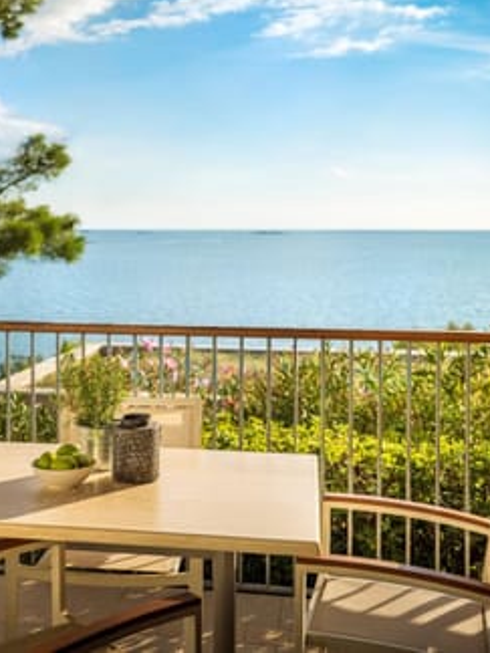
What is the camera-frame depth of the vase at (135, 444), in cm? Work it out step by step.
Opposite edges: (135, 412), (135, 485)
True size across the view ≈ 19.3 cm
Size in the image = 485 - 412 = 73 px
Focal length ≈ 930 px
Depth = focal length · true size / size in the image = 930 · 19.3 / 73 = 245.9 cm
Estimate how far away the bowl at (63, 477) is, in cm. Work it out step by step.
Opposite edges: (33, 471), (93, 469)
True size across the view ≈ 15.2 cm
Size in the image = √((93 - 33)² + (471 - 469)²) = 60 px
Depth = focal length · true size / size in the image = 930 · 15.2 / 60 = 235.6 cm
